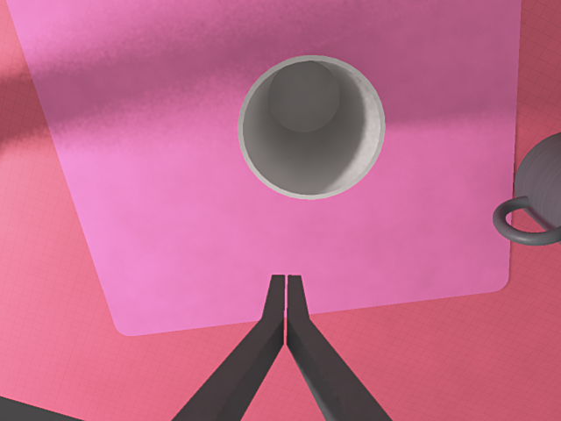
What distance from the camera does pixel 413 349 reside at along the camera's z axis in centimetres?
51.1

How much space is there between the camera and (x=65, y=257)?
467 mm

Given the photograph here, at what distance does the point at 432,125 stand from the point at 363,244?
0.393ft

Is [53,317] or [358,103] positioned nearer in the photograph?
[358,103]

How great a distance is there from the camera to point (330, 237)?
458 millimetres

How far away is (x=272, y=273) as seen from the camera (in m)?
0.473

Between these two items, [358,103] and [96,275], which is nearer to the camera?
[358,103]

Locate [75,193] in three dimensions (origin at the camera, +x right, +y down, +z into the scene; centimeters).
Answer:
(-17.5, -1.5, 44.0)

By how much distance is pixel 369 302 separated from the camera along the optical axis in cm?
48.6

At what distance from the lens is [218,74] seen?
400 mm

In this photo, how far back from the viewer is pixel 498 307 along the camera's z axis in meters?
0.490

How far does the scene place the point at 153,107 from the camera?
1.346ft

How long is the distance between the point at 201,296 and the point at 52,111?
20.5cm

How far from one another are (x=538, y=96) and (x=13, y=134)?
16.79 inches

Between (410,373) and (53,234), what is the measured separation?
1.220 ft

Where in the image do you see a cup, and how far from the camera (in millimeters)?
[311, 127], 413 millimeters

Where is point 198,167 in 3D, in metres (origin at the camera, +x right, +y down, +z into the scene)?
(-0.069, -0.036, 0.431)
